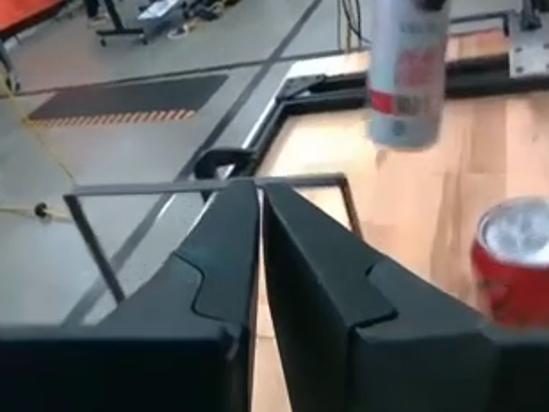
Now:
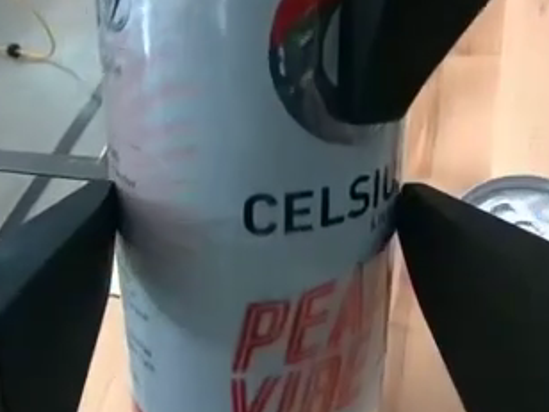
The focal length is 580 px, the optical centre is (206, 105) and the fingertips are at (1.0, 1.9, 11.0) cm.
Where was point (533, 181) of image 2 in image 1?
[527, 201]
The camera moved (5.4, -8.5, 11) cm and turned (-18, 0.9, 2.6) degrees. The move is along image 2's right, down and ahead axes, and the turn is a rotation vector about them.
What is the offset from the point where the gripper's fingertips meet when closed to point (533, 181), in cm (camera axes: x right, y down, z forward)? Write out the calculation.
In image 1: (527, 201)
Lens distortion: small
With the camera's turn undone = (527, 201) rotated by (18, -0.9, -2.6) degrees = (516, 3)
Disparity in y = 3 - 181 = -178 px
Pixels from centre = 3 - 105 = -102 px
Depth = (focal length × move down - pixels from centre × move ahead) / disparity = (580 × (-8.5) - (-102) × 11) / (-178) = (-4930 - (-1122)) / (-178) = -3808 / (-178) = 21.4 cm
Right of the camera = (x - centre x) × depth / focal length = (533 - 206) × 21.4 / 580 = 12.1 cm
Down from the camera = (y - centre y) × depth / focal length = (181 - 105) × 21.4 / 580 = 2.8 cm
Offset = (right, down, depth) - fingertips = (12.1, 2.8, 21.4) - (1.0, 1.9, 11.0) = (11.1, 0.9, 10.4) cm
Between the fingers? no
